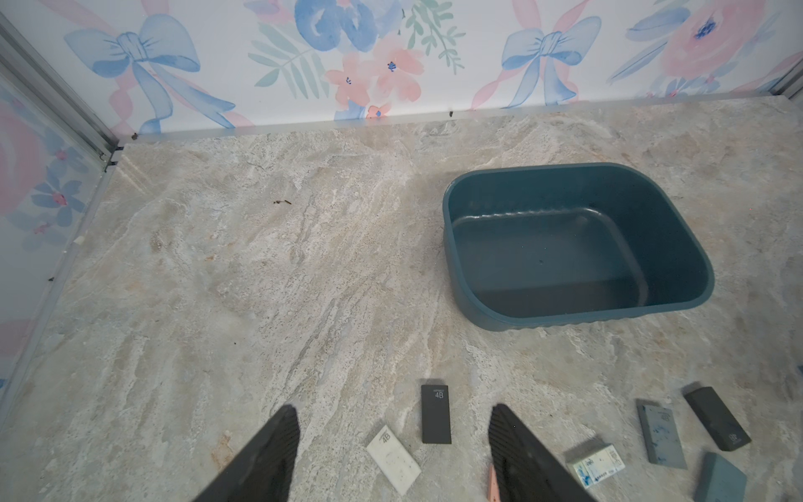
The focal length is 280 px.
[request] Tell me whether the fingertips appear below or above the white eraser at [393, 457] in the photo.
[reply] above
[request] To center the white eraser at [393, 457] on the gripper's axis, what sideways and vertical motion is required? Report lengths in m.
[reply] left: 0.002 / down: 0.161
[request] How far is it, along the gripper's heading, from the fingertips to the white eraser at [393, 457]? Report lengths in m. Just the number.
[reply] 0.078
